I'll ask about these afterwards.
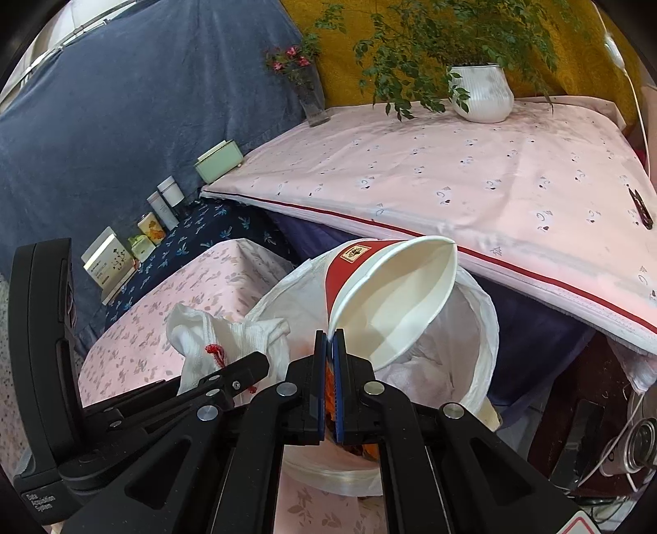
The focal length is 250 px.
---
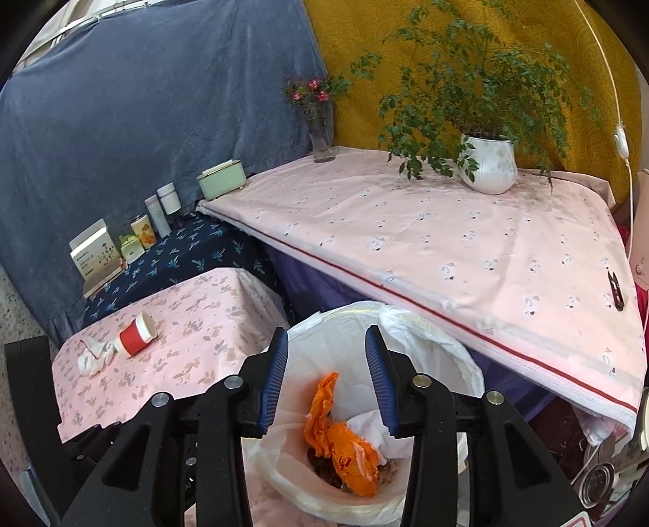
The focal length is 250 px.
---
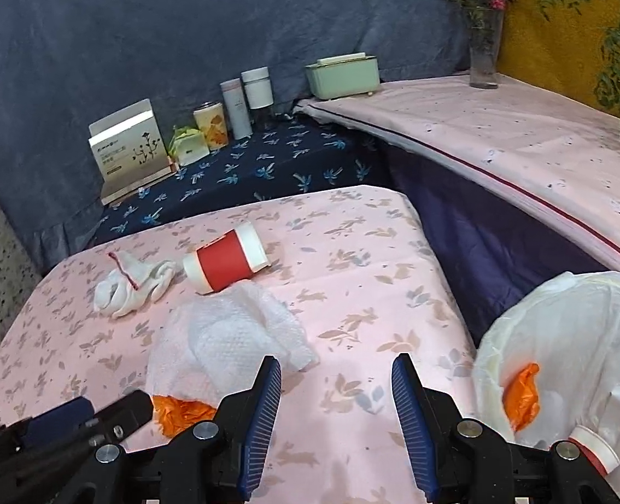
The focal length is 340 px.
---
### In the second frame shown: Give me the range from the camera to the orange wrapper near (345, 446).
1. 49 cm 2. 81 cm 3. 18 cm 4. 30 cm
4

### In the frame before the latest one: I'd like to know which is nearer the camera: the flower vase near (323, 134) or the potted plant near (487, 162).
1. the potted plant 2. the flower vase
1

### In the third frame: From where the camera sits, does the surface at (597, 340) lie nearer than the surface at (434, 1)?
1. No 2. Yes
2

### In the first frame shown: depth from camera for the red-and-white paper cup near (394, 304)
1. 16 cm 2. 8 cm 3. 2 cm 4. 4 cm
1

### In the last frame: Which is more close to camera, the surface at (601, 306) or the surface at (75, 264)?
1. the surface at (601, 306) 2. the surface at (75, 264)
1

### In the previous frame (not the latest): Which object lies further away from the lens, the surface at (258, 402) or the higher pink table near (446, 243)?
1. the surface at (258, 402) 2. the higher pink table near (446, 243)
2

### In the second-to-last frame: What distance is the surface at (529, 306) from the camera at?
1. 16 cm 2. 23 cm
2

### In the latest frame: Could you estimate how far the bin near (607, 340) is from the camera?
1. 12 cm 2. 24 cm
2

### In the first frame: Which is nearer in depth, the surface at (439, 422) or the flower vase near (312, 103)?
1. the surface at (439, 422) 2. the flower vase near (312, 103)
1

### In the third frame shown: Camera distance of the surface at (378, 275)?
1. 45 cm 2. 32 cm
2

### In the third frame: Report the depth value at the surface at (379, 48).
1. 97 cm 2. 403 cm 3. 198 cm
1

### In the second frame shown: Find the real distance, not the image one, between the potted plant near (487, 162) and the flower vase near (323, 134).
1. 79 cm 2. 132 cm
1

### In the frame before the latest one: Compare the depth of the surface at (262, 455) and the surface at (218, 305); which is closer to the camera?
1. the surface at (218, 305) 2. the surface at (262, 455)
2

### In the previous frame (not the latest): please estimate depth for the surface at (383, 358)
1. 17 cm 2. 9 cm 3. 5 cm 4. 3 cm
2

